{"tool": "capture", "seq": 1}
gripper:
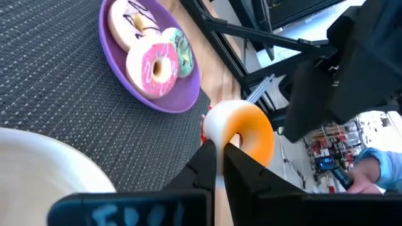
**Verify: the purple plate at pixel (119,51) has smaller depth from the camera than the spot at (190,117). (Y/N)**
Y

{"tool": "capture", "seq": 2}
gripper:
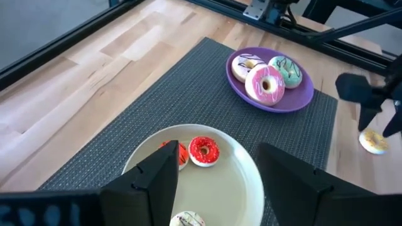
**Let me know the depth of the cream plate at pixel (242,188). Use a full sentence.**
The cream plate at pixel (242,188) lies at roughly 31.9 cm from the camera.

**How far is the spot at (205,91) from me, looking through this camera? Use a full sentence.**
The photo places the spot at (205,91) at a depth of 43.6 cm.

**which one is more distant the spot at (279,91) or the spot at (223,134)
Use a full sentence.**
From the camera's viewpoint, the farther of the spot at (279,91) and the spot at (223,134) is the spot at (279,91).

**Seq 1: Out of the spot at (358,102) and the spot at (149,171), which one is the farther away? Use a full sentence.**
Between the spot at (358,102) and the spot at (149,171), the one lying at greater depth is the spot at (149,171).

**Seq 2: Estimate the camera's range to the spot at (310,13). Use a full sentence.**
The distance between the lens and the spot at (310,13) is 87.2 cm.

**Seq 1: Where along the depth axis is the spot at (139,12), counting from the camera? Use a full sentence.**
Relative to the camera, the spot at (139,12) sits at a depth of 28.7 cm.

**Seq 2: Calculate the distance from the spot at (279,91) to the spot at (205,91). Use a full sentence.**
The segment joining the spot at (279,91) and the spot at (205,91) has a length of 15.1 cm.

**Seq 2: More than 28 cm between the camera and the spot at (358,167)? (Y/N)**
Y

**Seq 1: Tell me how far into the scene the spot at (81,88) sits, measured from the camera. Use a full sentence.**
The range from the camera to the spot at (81,88) is 23.4 cm.

